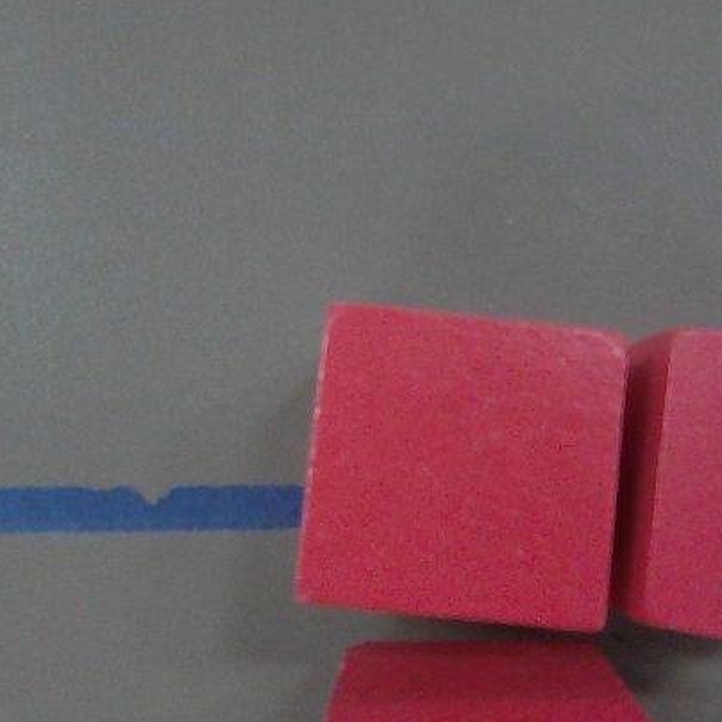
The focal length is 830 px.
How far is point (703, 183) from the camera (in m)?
0.192
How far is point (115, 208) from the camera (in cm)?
18.5
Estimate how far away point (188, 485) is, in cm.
18.3
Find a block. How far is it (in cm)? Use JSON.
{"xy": [461, 486], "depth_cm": 13.6}
